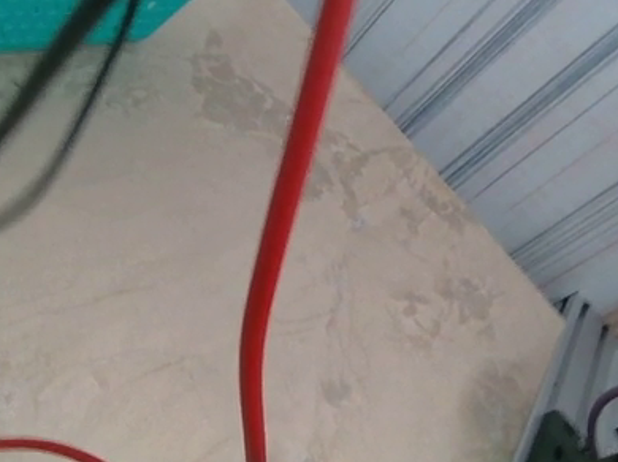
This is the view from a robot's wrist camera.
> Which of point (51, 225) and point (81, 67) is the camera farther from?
Point (81, 67)
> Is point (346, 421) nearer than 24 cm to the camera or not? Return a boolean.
False
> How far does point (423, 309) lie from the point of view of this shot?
47.3 cm
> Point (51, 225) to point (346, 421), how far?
19.6 cm
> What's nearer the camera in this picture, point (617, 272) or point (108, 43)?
Point (108, 43)
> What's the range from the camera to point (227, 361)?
32.3 cm
